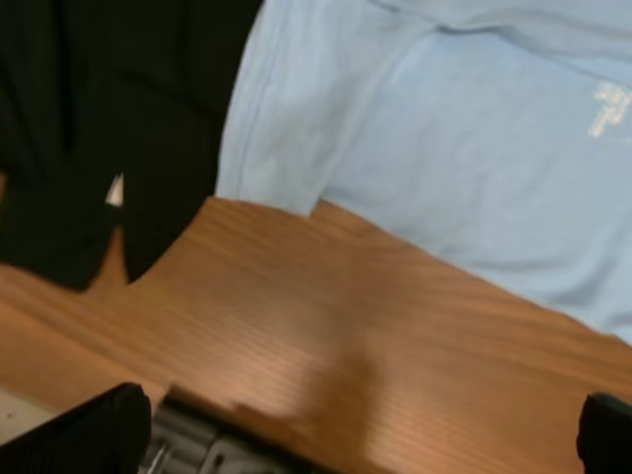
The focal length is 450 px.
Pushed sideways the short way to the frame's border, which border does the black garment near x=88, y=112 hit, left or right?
Left.
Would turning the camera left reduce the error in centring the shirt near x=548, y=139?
No.
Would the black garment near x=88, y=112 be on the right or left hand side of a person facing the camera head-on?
Right.
